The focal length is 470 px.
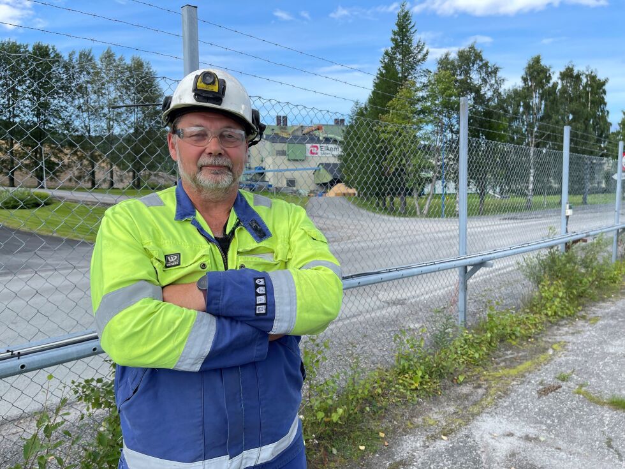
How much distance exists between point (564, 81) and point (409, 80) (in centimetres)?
1247

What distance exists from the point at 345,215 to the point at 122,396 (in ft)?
8.05

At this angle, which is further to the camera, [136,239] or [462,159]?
[462,159]

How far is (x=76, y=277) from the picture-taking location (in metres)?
3.01

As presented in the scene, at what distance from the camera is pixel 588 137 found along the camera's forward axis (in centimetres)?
3694

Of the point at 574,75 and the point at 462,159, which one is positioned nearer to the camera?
the point at 462,159

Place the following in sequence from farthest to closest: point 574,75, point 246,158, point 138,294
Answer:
point 574,75 → point 246,158 → point 138,294

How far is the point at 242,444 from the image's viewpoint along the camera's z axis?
164 cm

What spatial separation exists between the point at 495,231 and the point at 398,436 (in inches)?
138

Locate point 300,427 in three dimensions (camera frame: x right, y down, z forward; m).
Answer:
(-0.05, 0.82, 2.01)

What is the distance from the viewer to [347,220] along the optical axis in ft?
12.7

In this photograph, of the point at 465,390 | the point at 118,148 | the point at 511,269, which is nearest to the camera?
the point at 118,148

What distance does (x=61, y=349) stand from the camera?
7.06 feet

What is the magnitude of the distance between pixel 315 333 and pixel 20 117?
156 centimetres

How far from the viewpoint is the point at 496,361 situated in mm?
4734

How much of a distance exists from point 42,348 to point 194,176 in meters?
1.11

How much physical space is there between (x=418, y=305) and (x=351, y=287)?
11.8 ft

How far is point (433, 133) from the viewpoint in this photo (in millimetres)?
4551

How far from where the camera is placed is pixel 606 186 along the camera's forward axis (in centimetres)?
1002

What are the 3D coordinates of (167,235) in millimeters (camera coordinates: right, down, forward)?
(-511, 4, 1666)

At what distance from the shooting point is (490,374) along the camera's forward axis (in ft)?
14.6

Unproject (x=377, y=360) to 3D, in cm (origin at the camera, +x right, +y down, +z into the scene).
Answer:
(62, 121, 452)
